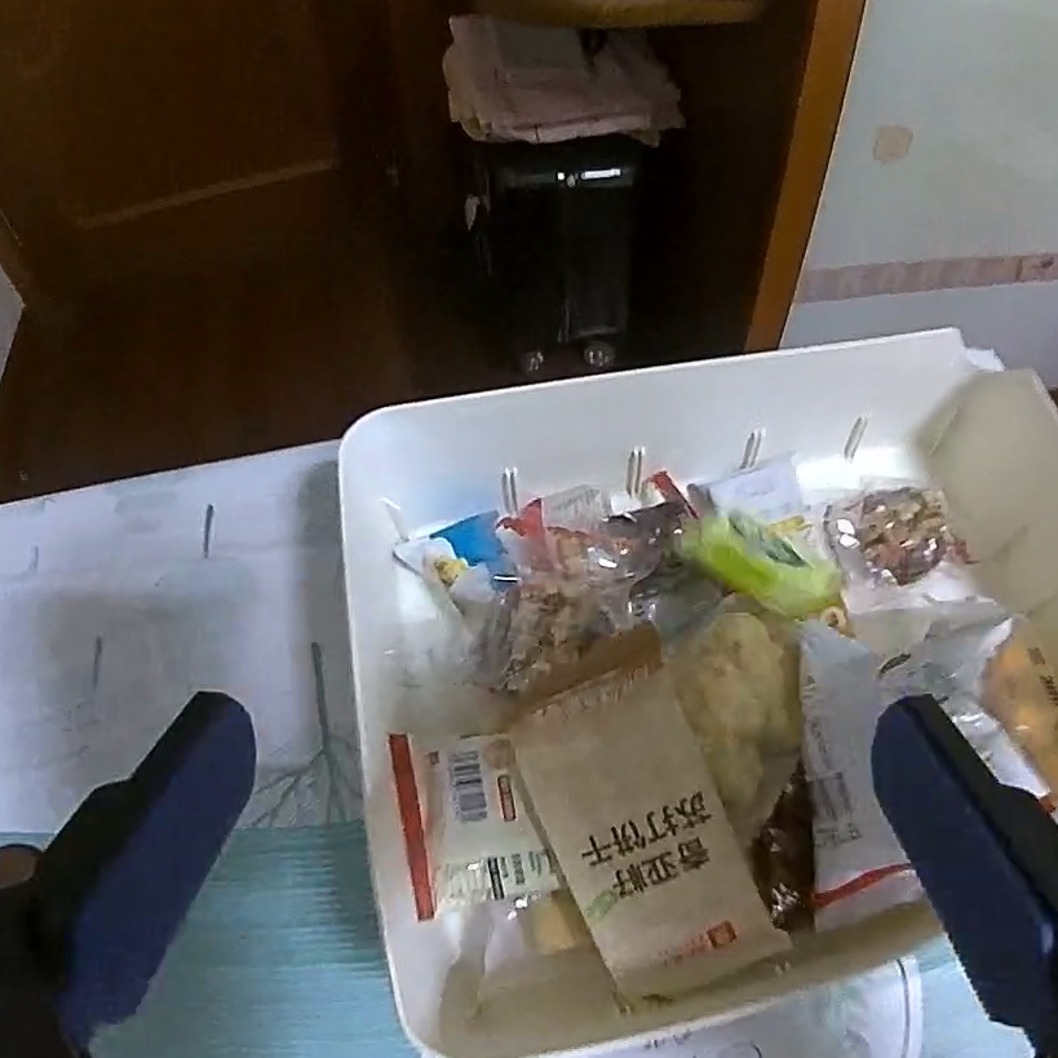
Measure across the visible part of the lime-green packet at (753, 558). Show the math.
Actual size ≈ 7.4 cm
Edge pixels: (688, 525), (840, 604)
Size in pixels = √((840 - 688)² + (604 - 525)²) = 171 px
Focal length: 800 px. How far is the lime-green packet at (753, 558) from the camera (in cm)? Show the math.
Depth = focal length · actual size / size in pixels = 800 · 7.4 / 171 = 34.6 cm
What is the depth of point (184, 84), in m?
1.122
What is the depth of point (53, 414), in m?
1.275
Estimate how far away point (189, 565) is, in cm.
37.8
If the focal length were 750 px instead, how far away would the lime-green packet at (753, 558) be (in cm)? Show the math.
Depth = focal length · actual size / size in pixels = 750 · 7.4 / 171 = 32.5 cm
